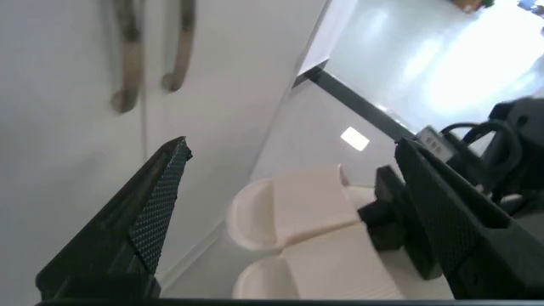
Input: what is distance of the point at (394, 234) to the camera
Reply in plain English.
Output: Approximately 279 millimeters.
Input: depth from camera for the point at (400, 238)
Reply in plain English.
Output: Estimated at 279 millimeters.
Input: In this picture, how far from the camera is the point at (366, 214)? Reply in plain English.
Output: Roughly 294 millimeters.
